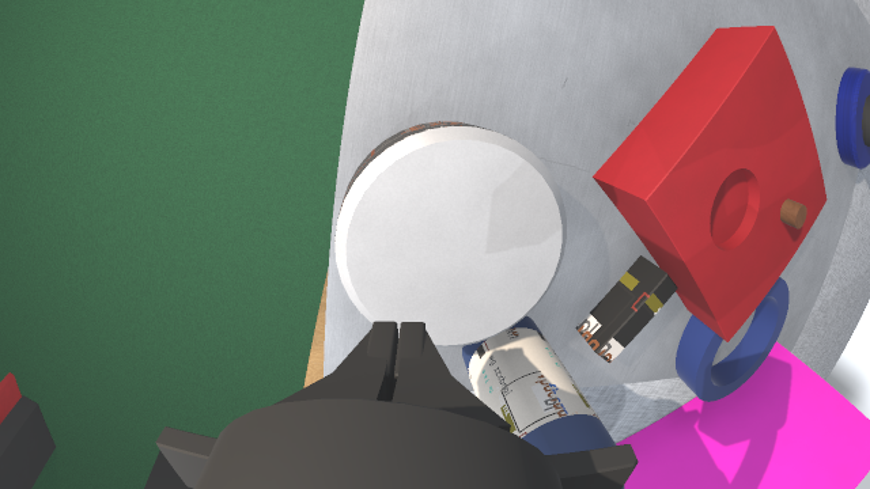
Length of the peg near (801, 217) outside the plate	0.011 m
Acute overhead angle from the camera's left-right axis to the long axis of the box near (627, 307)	50 deg
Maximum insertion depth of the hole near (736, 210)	0.008 m
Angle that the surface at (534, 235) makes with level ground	0 deg
